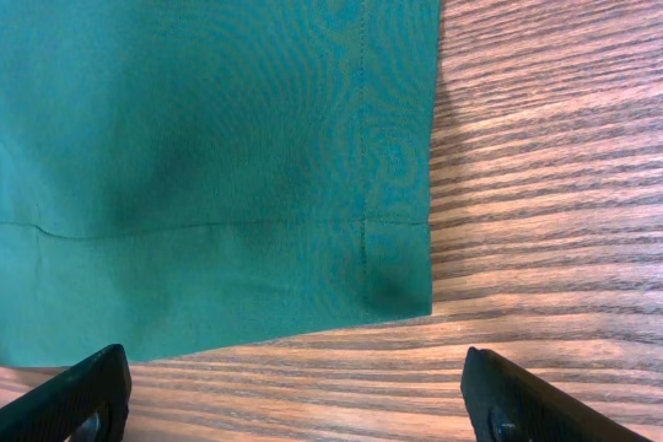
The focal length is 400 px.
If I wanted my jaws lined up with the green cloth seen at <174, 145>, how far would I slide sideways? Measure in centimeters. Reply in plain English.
Lining my fingers up with the green cloth seen at <174, 145> takes a sideways move of 4.9 centimeters left.
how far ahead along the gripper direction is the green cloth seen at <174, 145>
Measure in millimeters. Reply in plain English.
The approach depth from the fingertips to the green cloth seen at <174, 145> is about 76 millimeters.
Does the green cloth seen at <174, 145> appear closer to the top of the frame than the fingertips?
Yes.
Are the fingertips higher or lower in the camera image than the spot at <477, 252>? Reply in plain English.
The fingertips are lower in the camera image.
